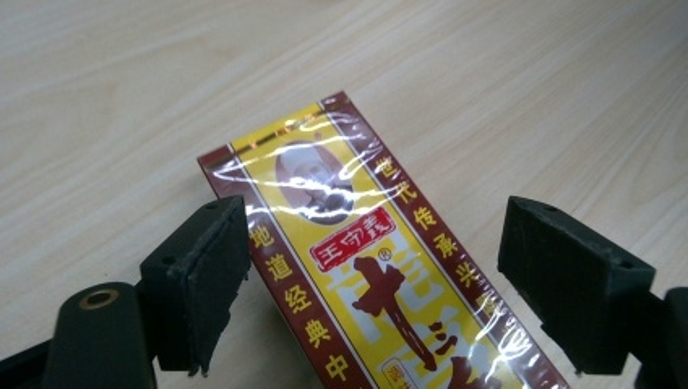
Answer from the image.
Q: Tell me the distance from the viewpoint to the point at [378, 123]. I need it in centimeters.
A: 15.9cm
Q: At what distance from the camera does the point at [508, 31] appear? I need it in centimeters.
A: 19.0cm
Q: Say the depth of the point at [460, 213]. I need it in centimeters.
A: 14.6cm
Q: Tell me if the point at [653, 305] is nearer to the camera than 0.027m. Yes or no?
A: No
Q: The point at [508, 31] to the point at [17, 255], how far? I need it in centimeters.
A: 24.2cm
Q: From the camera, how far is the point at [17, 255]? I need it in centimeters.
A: 12.3cm
